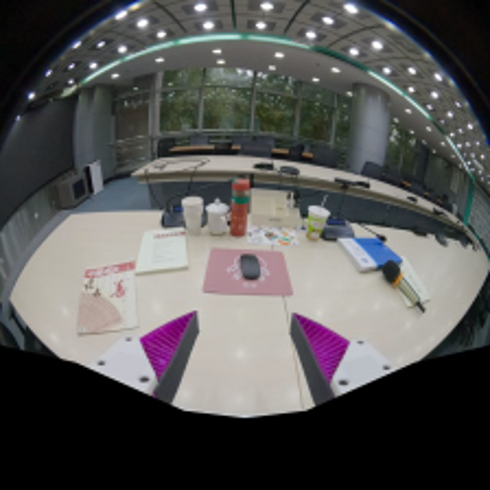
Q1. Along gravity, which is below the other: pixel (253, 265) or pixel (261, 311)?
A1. pixel (261, 311)

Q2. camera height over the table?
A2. 41.4cm

